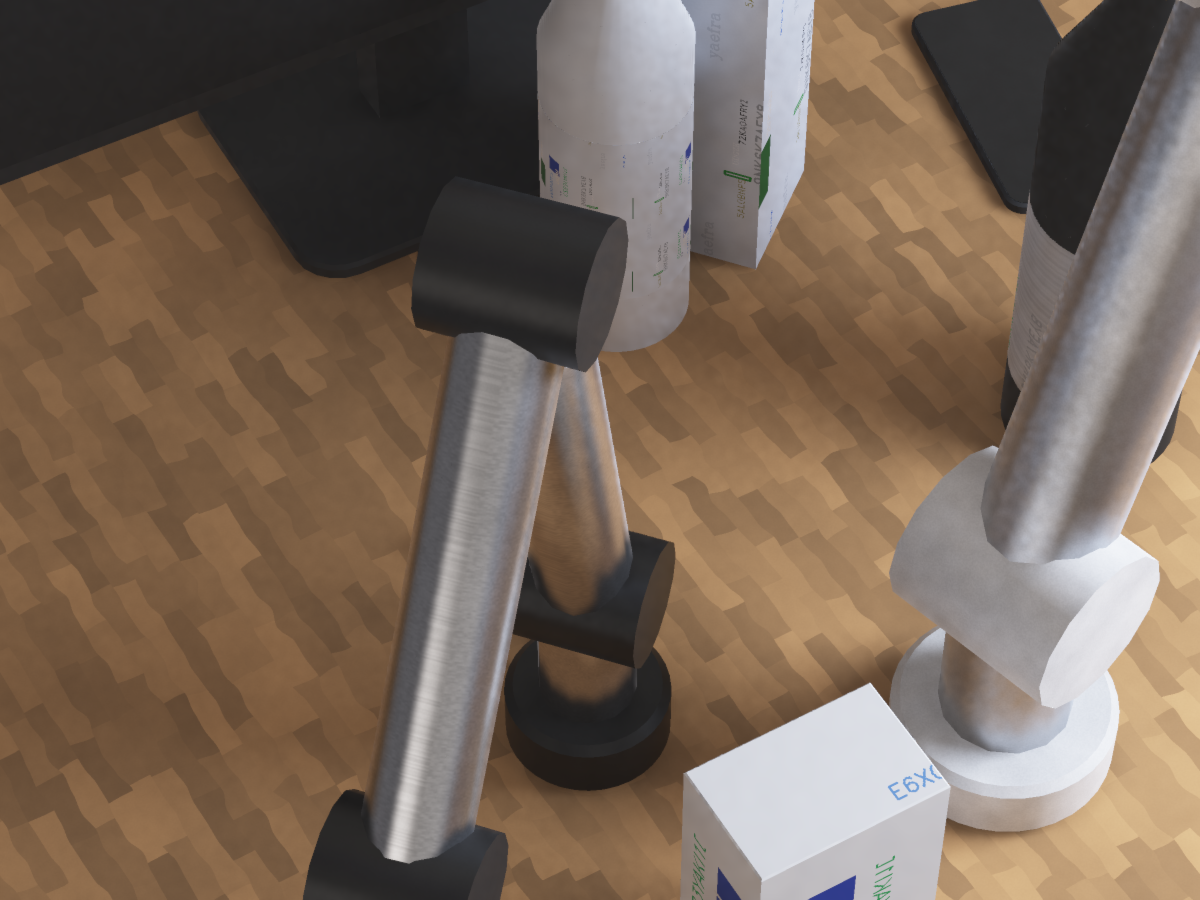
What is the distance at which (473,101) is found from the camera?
1826mm

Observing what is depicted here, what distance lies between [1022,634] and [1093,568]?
41 mm

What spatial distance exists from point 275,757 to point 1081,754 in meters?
0.37

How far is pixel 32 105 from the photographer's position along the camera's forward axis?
1.67 m

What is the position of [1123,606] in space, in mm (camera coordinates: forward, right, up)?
(1455, 226, -68)

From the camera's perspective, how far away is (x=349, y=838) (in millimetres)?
1297

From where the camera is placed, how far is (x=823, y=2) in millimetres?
1890

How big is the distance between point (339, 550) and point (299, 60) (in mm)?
271

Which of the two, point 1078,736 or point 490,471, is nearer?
point 490,471

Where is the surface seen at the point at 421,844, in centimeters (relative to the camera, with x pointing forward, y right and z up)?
(128.8, -6.8, -15.1)

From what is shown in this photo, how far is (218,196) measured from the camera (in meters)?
1.79

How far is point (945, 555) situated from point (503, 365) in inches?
11.75

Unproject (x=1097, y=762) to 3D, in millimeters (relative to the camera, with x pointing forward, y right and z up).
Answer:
(1524, 225, -142)

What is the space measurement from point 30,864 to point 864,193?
1.904 feet

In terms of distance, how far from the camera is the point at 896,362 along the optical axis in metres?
1.72

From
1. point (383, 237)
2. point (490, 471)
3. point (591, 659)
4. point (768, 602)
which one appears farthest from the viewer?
point (383, 237)

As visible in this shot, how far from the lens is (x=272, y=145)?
71.09 inches

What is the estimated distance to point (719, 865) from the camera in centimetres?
137.9

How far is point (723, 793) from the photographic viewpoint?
4.478 ft

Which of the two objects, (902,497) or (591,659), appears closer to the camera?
(591,659)

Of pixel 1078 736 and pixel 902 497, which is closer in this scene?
pixel 1078 736

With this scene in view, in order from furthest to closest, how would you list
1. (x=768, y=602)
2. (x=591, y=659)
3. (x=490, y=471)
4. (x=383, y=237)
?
(x=383, y=237) → (x=768, y=602) → (x=591, y=659) → (x=490, y=471)

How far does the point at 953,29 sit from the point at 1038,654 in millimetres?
541
